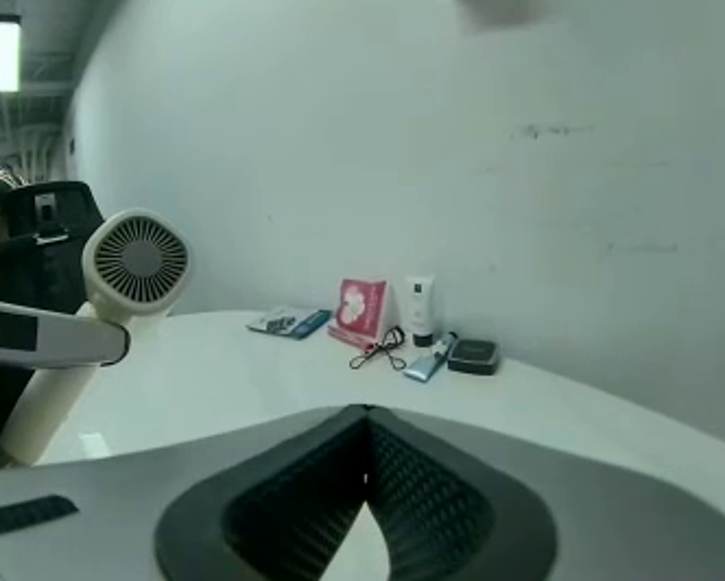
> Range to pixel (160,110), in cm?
94.4 centimetres
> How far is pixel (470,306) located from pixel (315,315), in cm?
31.6 centimetres
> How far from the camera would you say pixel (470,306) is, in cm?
48.5 centimetres
